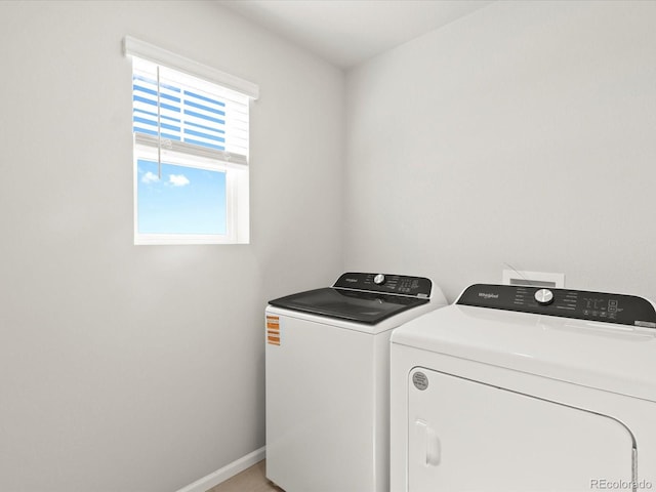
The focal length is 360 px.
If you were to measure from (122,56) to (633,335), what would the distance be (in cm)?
210

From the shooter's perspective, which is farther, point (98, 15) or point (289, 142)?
point (289, 142)

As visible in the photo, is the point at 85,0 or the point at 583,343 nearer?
the point at 583,343

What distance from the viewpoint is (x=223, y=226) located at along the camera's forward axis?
1.93 metres

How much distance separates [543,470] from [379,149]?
70.2 inches

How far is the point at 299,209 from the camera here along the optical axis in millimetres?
2150

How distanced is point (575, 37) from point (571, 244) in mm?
893

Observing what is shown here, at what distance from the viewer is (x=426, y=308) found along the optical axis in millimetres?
1694

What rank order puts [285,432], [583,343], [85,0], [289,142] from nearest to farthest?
1. [583,343]
2. [85,0]
3. [285,432]
4. [289,142]

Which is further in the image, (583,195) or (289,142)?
(289,142)

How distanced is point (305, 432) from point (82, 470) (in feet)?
2.88

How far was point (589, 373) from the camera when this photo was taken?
0.90m

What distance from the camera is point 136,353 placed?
1501 mm

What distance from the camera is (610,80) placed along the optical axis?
1.46 meters

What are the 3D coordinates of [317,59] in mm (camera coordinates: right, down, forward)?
(-67, -1166, 2234)

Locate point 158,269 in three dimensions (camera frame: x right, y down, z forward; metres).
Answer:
(-0.74, 0.10, 1.56)

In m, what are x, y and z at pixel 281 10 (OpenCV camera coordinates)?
(-0.23, -1.17, 1.78)

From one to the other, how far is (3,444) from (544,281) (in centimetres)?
219

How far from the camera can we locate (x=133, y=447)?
1493 mm

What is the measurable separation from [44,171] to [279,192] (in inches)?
41.7

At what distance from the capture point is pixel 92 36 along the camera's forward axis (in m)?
1.36

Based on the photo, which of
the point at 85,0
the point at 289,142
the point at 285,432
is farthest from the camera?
the point at 289,142

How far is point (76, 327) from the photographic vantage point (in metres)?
1.34
